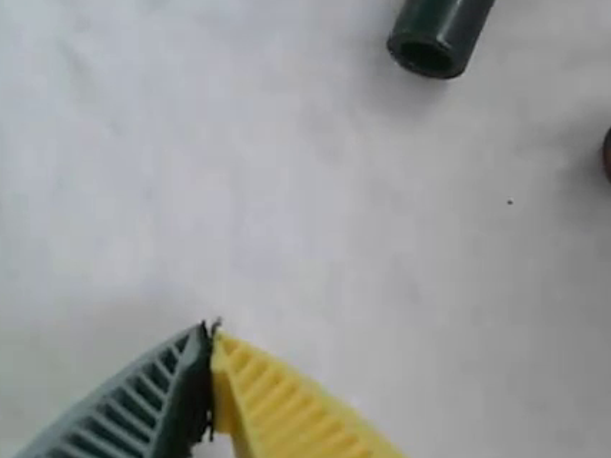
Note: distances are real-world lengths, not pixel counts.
Measured point to point, point x=591, y=92 and point x=284, y=328 are 3.4 inches apart.
Point x=371, y=412 has a depth from the camera of 5.4 inches.
Looking through the camera, point x=2, y=371 is about 5.5 inches away.
The depth of point x=179, y=85 is 6.0 inches.
